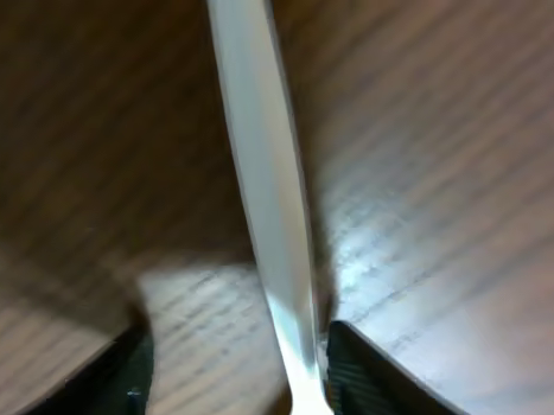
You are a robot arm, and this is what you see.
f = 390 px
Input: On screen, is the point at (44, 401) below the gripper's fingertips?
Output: yes
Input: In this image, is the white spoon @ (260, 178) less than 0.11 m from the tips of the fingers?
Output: yes
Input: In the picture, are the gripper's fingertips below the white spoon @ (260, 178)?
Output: yes
